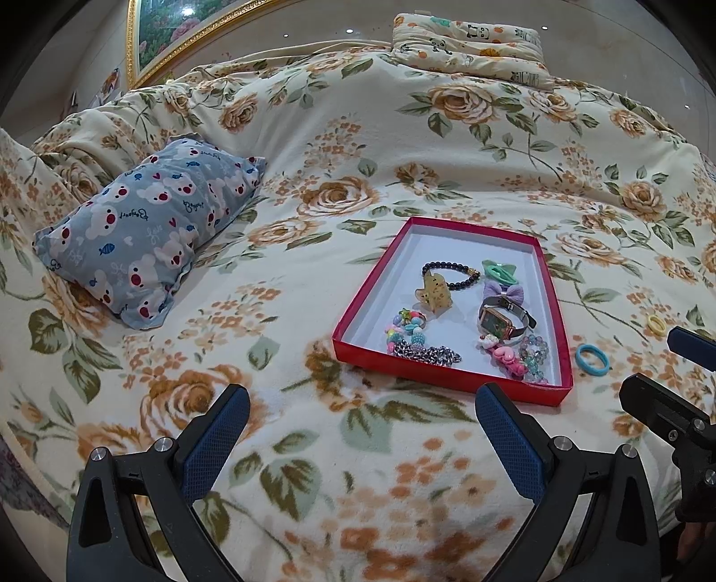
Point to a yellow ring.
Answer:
(655,324)

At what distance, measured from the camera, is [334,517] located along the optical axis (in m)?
0.138

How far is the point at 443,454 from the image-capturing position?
0.161 meters

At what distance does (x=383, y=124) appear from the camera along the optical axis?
1.789 ft

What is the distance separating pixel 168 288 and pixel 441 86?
2.450 feet

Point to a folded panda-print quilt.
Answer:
[470, 40]

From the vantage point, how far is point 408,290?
324 millimetres

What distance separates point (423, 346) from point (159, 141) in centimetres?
85.4

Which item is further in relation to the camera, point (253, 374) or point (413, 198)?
point (413, 198)

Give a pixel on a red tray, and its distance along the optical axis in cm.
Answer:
[361, 295], 28.9 cm

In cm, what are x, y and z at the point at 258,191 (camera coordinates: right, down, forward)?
(-27.7, -30.6, 65.5)

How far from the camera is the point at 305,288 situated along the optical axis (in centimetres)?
37.3

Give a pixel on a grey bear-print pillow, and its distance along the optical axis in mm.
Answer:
(148, 237), 367 mm

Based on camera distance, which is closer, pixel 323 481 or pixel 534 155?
pixel 323 481

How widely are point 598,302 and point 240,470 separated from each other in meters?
0.455

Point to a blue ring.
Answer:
(591,357)

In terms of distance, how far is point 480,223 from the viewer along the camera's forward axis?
47.7 cm

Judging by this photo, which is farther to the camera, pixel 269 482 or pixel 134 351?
pixel 134 351

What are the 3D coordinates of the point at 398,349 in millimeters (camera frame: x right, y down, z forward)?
(32, 38, 239)

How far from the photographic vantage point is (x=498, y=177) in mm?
550

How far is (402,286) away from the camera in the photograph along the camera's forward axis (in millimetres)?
331

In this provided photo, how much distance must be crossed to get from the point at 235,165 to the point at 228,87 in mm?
369
